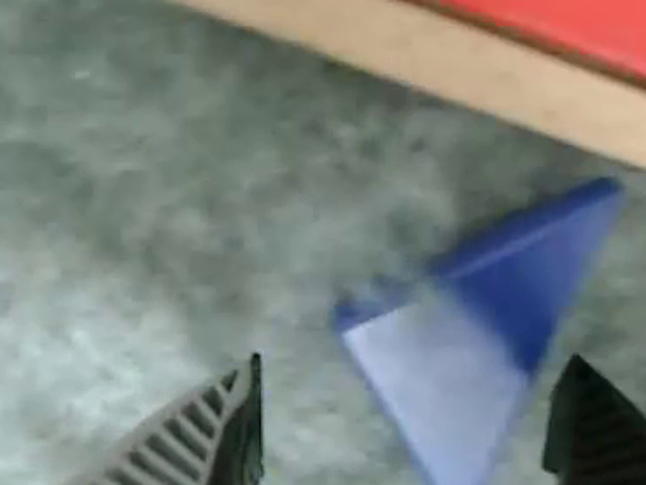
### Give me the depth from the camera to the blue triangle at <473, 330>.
Somewhere near 12.4 centimeters.

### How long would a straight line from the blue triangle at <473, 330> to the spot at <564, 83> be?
About 4.0 centimeters, straight-line.

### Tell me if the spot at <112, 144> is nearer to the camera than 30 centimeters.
Yes.

